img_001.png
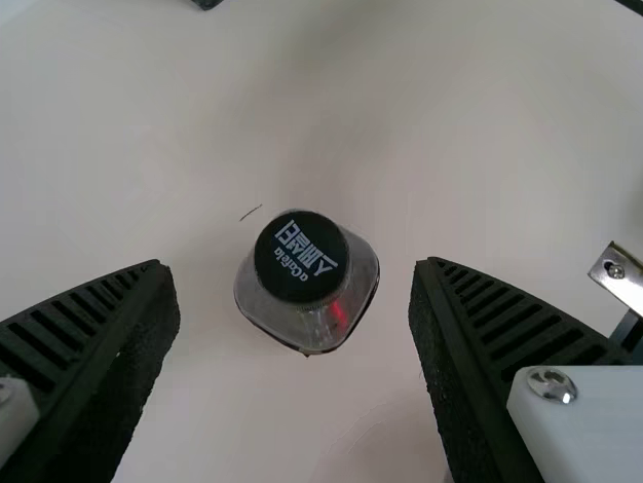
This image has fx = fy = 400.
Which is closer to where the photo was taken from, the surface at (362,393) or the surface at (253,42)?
the surface at (362,393)
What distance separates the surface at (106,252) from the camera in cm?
about 32.7 centimetres
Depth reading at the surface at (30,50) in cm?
about 37.6 centimetres
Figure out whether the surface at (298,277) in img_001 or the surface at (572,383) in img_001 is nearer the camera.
the surface at (572,383) in img_001
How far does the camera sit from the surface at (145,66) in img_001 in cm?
about 37.2 centimetres
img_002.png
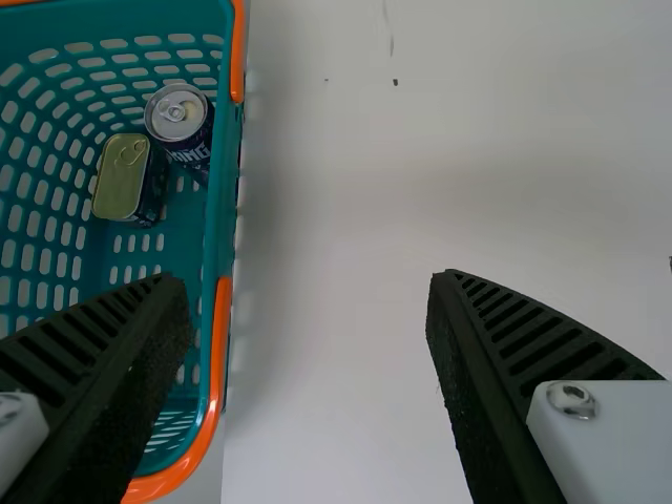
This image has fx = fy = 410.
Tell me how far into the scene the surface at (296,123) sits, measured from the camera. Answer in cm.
about 33.8 centimetres
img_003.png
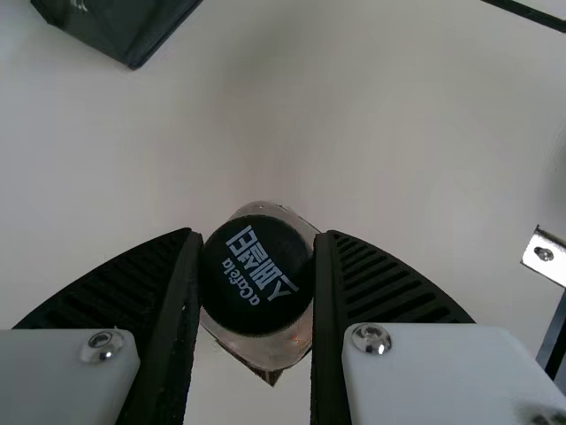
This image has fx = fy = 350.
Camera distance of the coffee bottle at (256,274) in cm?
about 11.1 centimetres
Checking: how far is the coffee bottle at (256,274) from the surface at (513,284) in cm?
about 27.6 centimetres
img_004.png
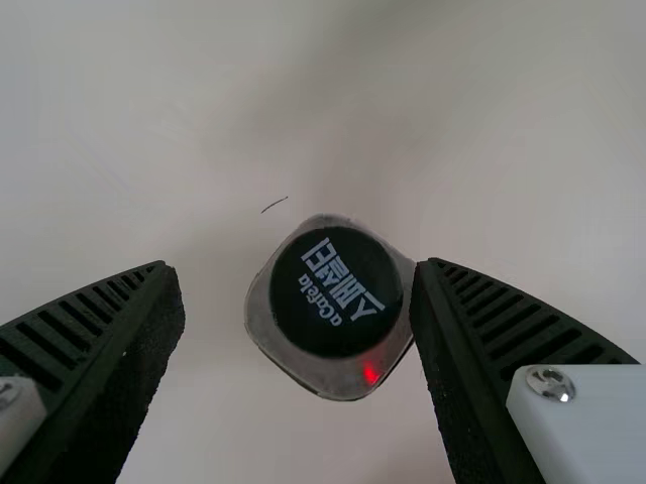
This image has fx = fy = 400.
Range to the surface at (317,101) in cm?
about 30.7 centimetres
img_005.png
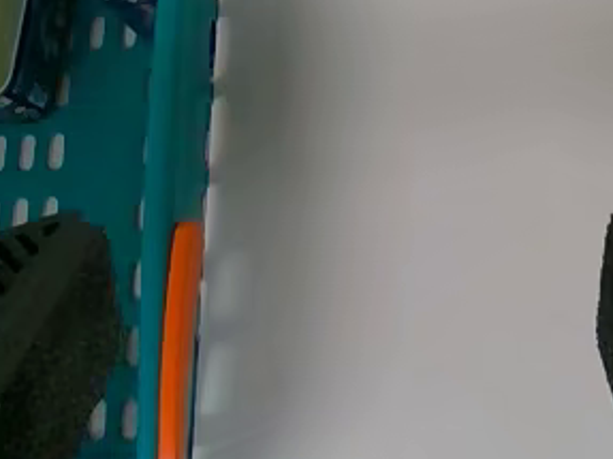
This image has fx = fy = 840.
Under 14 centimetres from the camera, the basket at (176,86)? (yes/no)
no
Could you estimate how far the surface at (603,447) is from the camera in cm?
about 27.6 centimetres
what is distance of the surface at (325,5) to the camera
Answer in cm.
about 32.3 centimetres
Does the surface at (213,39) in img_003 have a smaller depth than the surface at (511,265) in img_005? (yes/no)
no
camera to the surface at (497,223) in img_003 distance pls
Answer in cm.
about 30.6 centimetres
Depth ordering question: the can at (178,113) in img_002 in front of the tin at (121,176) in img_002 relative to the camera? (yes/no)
yes
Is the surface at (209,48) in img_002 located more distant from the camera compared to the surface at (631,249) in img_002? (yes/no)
yes
